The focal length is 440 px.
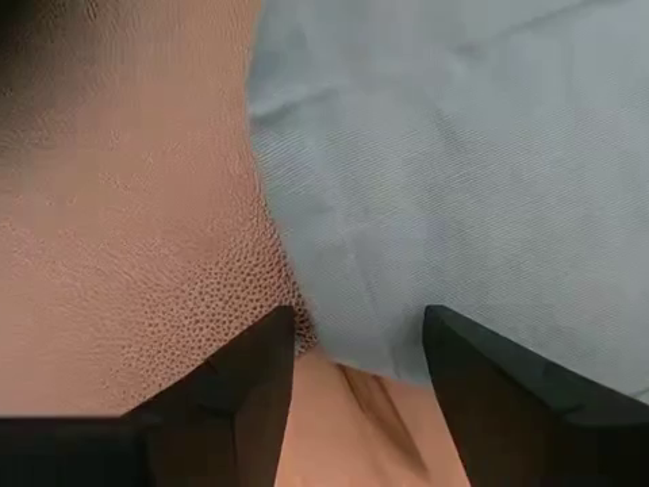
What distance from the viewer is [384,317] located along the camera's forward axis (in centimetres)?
11.3

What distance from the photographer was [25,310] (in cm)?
11.6

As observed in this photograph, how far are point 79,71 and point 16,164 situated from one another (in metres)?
0.031

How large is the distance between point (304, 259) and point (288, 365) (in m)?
0.031

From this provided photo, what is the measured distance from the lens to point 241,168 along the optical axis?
116 mm

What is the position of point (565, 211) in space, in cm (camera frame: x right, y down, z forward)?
(6.2, -0.8, 11.3)

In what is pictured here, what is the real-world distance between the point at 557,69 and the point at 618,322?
6.7cm

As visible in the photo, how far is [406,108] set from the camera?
0.115m

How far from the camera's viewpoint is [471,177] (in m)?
0.114

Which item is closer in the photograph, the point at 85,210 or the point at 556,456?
the point at 556,456

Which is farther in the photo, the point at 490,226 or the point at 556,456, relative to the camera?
the point at 490,226

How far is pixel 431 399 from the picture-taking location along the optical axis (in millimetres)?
112

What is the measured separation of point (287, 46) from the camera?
117 millimetres

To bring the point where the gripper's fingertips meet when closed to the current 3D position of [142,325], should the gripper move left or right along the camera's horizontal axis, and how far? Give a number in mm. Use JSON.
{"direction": "left", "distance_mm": 57}

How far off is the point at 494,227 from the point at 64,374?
12.0 centimetres

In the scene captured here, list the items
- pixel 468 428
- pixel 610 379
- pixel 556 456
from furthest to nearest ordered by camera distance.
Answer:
pixel 610 379, pixel 468 428, pixel 556 456

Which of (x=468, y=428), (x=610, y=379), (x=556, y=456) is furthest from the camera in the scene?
(x=610, y=379)

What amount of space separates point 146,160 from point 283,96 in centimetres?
4.1

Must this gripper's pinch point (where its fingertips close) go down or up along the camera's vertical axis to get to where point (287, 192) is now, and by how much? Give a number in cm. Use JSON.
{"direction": "up", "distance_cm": 3.2}

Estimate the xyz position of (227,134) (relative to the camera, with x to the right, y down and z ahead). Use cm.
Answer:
(-2.6, -2.9, 11.7)

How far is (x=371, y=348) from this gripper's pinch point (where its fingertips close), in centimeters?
0.9

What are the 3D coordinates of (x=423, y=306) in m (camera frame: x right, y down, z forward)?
(0.025, 0.016, 0.112)

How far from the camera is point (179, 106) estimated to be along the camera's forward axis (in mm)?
118

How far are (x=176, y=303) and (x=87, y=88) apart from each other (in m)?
0.064

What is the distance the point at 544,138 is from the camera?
0.114 metres

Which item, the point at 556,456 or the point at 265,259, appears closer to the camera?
the point at 556,456

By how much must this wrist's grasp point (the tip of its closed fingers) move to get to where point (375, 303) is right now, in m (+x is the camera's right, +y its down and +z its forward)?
(0.005, -0.004, 0.004)
